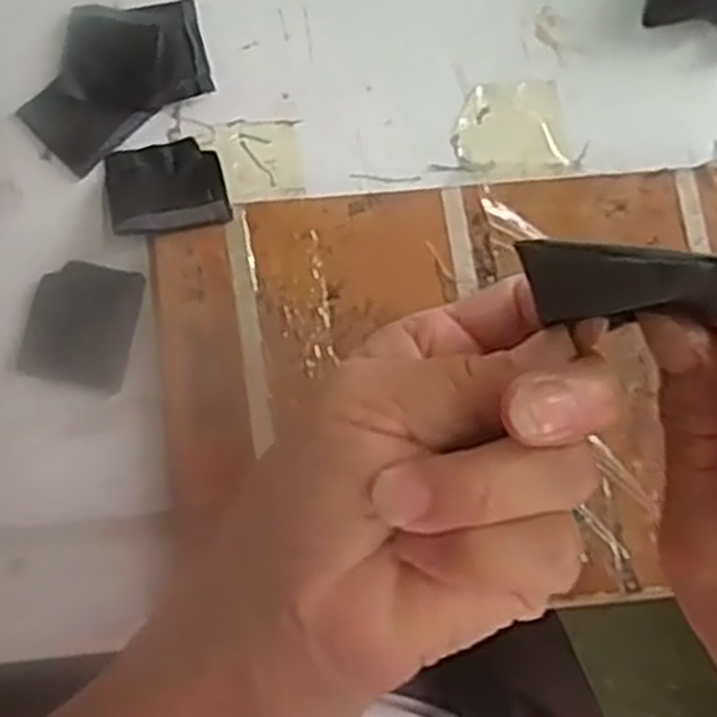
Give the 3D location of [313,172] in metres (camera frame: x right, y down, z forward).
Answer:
(-0.022, -0.090, 0.437)

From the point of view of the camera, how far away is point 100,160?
1.364ft

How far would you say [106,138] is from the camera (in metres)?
0.416

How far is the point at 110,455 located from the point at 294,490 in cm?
20.2

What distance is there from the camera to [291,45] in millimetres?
442

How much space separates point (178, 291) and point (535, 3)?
0.237 metres

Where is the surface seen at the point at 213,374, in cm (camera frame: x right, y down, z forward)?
(-6.5, 0.6, 40.8)

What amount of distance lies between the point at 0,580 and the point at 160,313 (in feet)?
0.437

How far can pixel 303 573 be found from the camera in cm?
22.9

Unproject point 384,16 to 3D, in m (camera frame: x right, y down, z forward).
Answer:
(0.014, -0.173, 0.453)

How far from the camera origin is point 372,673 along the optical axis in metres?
0.236

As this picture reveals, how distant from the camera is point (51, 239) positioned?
40.7 cm

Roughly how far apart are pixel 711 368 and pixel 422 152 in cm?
26.1

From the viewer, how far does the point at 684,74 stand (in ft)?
1.577

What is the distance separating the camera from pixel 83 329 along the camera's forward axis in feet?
1.329

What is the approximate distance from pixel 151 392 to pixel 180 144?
118mm

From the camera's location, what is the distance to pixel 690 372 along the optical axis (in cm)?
21.7
